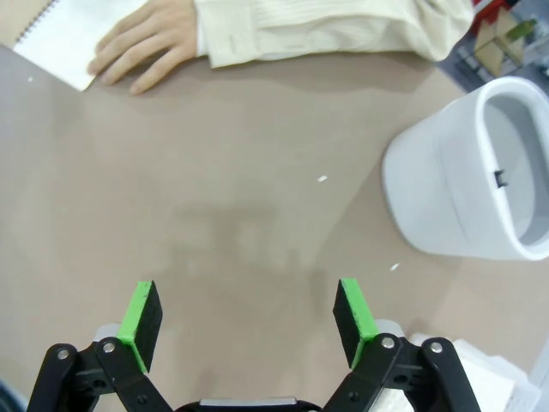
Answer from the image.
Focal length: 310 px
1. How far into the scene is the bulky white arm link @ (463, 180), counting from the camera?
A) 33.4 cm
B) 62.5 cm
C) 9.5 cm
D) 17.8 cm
D
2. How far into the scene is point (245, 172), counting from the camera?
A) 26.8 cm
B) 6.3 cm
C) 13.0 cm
A
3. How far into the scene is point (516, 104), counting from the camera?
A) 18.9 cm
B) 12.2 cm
A
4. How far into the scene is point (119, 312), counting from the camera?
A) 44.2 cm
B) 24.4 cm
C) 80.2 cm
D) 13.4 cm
B
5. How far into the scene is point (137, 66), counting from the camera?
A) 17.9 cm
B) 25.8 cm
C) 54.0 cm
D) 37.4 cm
B
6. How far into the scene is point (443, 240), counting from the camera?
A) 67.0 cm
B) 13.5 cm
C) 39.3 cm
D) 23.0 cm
D
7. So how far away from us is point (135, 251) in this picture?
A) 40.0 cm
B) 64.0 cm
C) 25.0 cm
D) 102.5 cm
C
